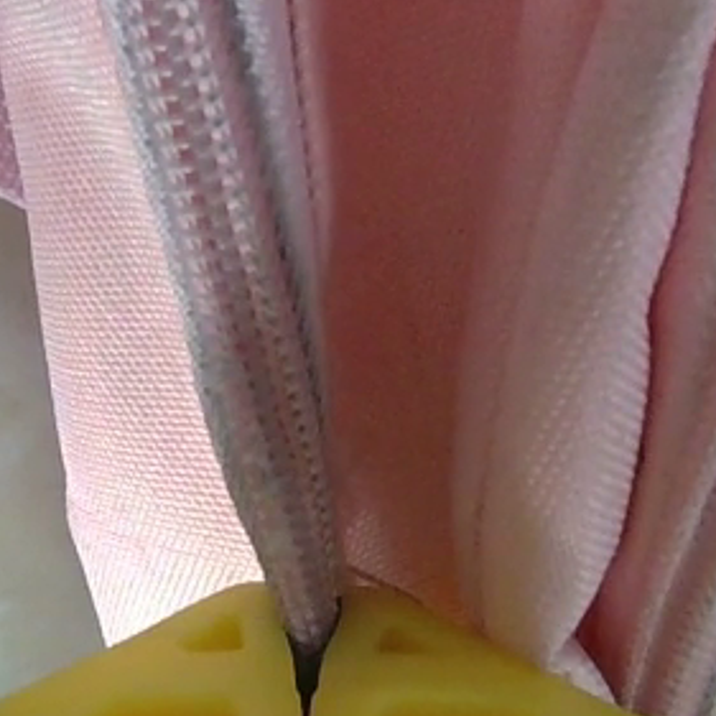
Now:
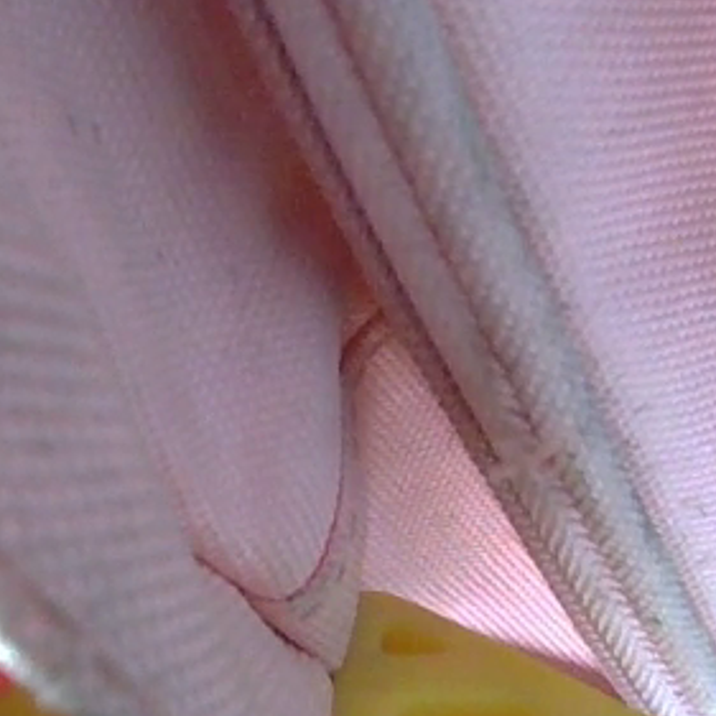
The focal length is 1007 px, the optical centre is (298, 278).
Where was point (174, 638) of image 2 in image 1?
moved
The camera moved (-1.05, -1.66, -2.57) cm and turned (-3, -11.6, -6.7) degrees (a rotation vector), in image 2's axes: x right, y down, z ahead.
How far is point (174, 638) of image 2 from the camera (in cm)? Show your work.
Match in image 1: it moved, so can't triangulate
Depth by eye: about 5.6 cm
